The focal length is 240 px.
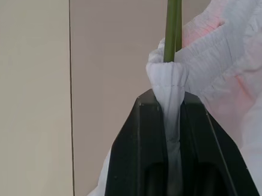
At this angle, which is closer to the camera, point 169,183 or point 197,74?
point 169,183

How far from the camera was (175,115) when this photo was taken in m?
0.078

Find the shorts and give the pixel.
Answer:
(232, 78)

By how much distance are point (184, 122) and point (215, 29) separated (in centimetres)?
6.0

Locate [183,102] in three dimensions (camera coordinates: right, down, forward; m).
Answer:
(0.017, 0.001, 0.079)

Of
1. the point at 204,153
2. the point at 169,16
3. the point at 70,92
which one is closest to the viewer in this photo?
the point at 204,153

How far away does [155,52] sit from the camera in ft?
0.312

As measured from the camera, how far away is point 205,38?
105 millimetres

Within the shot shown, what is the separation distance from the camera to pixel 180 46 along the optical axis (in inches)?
4.11

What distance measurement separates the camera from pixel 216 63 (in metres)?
0.117

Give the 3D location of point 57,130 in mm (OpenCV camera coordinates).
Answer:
(-91, 40, 304)

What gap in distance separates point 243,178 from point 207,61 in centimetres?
6.2

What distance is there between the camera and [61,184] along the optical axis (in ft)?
0.916

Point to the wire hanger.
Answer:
(175, 1)

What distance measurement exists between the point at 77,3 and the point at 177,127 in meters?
0.325

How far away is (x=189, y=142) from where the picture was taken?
67 millimetres

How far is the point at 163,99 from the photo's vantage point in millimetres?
78

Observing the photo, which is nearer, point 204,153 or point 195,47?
point 204,153
